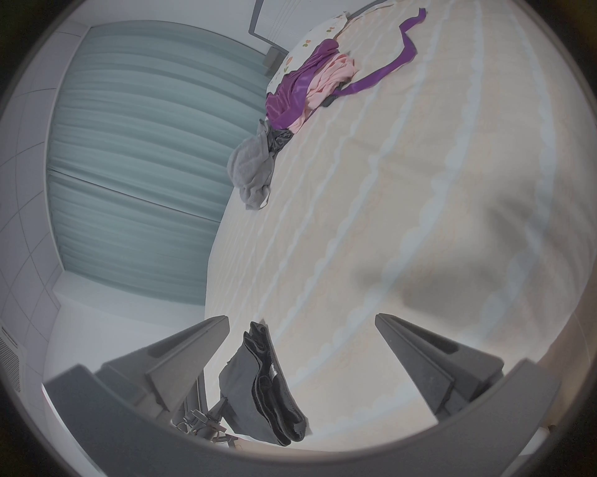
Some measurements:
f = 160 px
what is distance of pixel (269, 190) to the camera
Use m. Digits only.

0.432

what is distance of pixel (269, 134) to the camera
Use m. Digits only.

0.447

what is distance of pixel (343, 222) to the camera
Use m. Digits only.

0.182

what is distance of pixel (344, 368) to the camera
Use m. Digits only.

0.128

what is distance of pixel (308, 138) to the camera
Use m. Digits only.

0.315

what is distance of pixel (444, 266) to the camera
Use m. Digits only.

0.088

